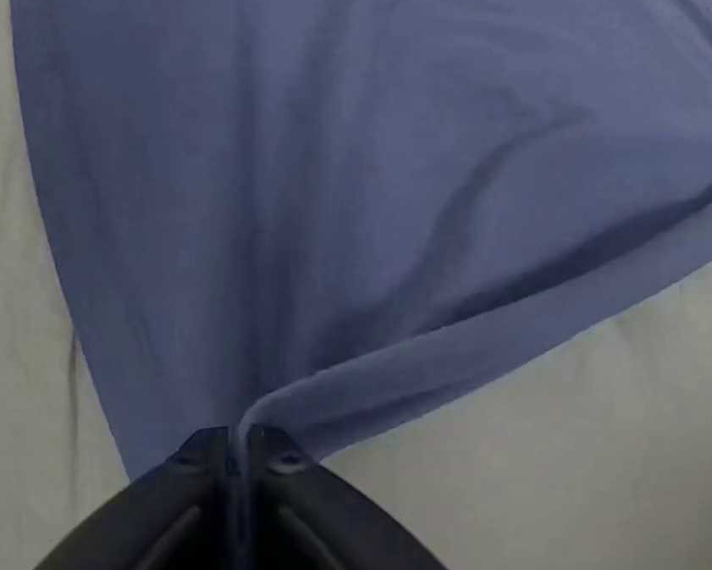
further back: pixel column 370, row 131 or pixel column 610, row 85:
pixel column 610, row 85
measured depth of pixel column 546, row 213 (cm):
19.2
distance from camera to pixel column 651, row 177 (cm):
22.0
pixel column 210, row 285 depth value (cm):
14.5
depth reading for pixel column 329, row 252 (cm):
15.9
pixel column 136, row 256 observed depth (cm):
14.1
